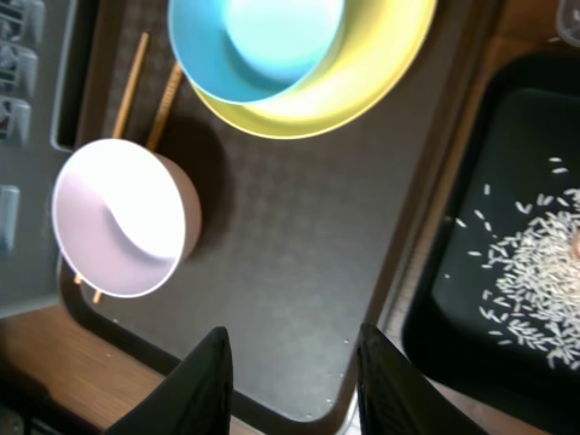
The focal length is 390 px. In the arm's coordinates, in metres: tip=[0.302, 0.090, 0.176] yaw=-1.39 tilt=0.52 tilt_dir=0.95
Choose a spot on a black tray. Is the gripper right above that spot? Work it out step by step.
Black tray: at (288, 276)
Going straight down, the gripper lands at: (387, 251)
Gap right in the picture ~ -0.073 m
Gap up in the picture ~ -0.023 m
Picture right, in the arm's axes = (cos(yaw), sin(yaw)) = (cos(-1.39), sin(-1.39)) = (0.180, -0.984)
Picture up, in the arm's axes = (-sin(yaw), cos(yaw)) = (0.984, 0.180)
Move = gap right * picture right + gap up * picture up = -0.073 * (0.180, -0.984) + (-0.023) * (0.984, 0.180) = (-0.036, 0.068) m
Goal = tip + move = (0.302, 0.090) + (-0.036, 0.068) = (0.266, 0.158) m
Length of the move = sqrt((-0.036)**2 + 0.068**2) = 0.077 m
Lined up (within 0.02 m)? 0.077 >= 0.02, so no
